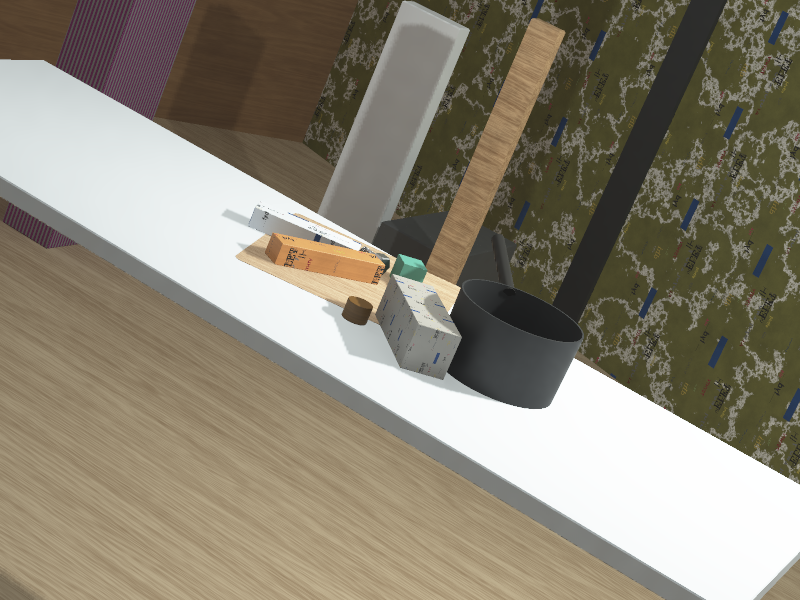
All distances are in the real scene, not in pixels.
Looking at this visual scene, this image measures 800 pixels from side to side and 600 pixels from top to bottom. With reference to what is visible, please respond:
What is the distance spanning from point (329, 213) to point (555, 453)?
2808 mm

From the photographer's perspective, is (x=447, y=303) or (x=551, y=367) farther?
(x=447, y=303)

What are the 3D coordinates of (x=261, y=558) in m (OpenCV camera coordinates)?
(-0.295, 0.551, 3.675)

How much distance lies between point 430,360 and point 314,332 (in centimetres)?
17.3

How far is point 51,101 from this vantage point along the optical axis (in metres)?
3.052

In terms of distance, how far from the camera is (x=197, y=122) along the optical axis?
21.830 feet

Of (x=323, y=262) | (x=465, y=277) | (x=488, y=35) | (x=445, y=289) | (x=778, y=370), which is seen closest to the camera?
(x=323, y=262)

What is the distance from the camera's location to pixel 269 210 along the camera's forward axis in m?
2.835

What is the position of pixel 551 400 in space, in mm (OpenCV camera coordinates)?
(228, 151, 2598)

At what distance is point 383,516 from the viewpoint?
4.099 m

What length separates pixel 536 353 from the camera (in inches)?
98.98

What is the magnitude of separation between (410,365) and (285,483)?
161.3 centimetres

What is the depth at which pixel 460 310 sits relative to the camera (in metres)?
2.558

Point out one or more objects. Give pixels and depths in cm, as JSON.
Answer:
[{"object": "block", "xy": [409, 268], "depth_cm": 283.9}, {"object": "box", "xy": [417, 327], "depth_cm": 248.2}]

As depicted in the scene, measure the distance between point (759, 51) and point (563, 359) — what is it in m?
3.157

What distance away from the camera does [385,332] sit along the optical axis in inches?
102.51

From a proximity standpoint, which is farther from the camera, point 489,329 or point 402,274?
point 402,274

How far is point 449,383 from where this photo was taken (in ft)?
8.286
